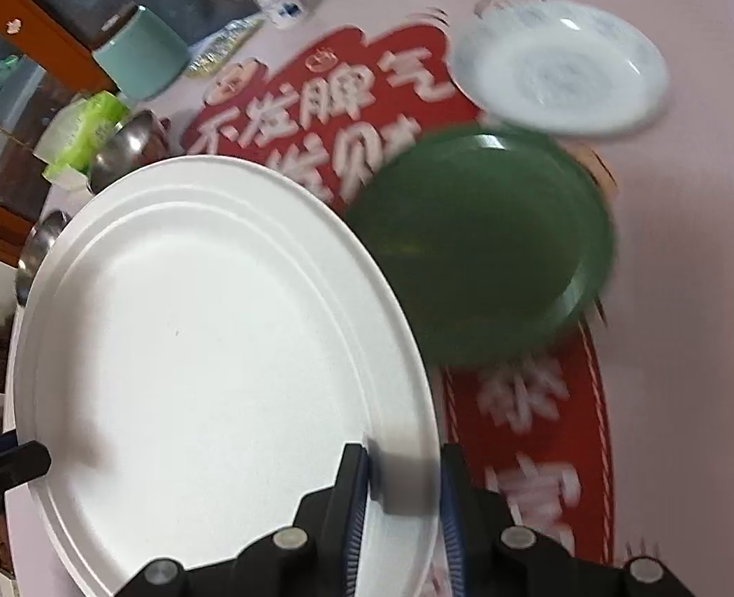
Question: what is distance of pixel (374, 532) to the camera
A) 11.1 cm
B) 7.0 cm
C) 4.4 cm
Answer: A

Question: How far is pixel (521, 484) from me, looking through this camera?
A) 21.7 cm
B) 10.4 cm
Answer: A

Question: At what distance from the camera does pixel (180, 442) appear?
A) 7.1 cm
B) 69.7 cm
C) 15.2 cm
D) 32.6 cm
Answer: C

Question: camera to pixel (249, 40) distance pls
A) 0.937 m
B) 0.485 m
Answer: B

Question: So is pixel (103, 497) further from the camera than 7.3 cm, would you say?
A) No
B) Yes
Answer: B

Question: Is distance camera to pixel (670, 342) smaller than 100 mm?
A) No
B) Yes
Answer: A

